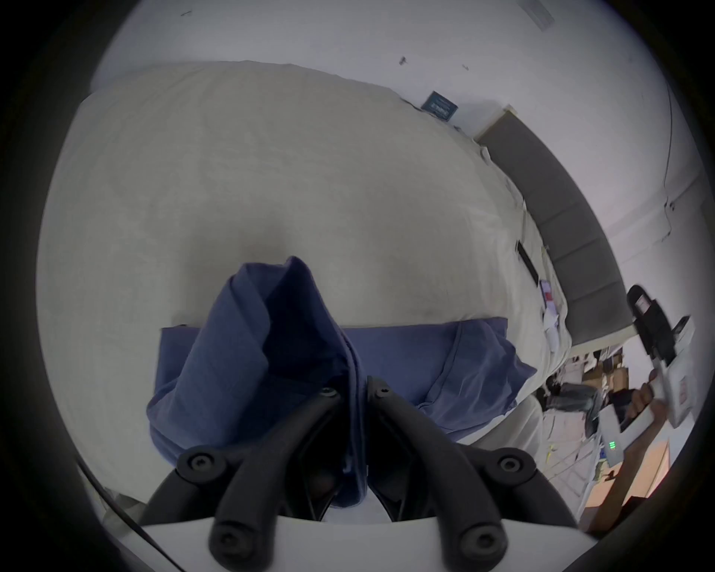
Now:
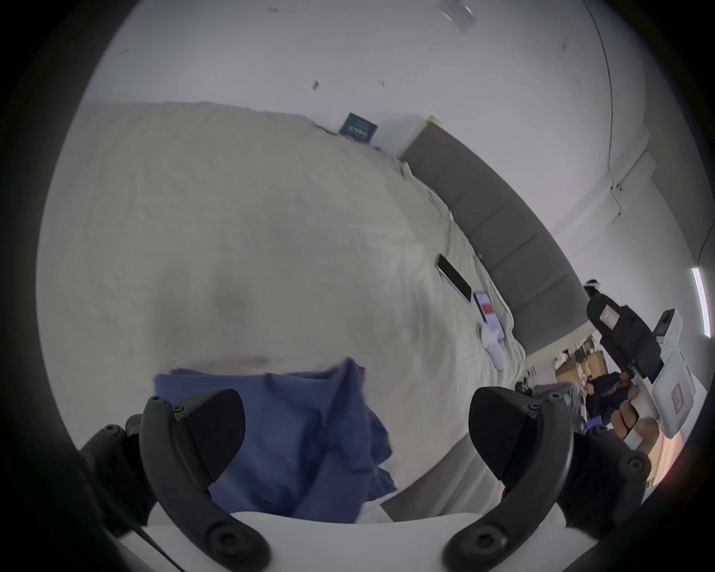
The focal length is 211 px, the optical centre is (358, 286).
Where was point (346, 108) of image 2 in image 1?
[430, 86]
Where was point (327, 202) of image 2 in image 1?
[440, 180]
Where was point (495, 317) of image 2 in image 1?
[553, 305]
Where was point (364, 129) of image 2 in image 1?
[445, 108]
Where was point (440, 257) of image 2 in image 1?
[518, 243]
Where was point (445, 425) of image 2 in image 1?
hidden
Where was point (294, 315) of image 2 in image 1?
[435, 275]
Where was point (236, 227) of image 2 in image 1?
[381, 191]
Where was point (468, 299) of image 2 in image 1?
[536, 285]
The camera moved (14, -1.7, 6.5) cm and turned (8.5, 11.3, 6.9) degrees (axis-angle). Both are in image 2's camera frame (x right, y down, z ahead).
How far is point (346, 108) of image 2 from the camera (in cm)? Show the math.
Match in image 1: (430, 86)
Lens distortion: too large to triangulate
Depth by eye ≈ 78.4 cm
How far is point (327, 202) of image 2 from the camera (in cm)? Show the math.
Match in image 1: (440, 180)
Lens distortion: too large to triangulate
Depth by eye ≈ 42.8 cm
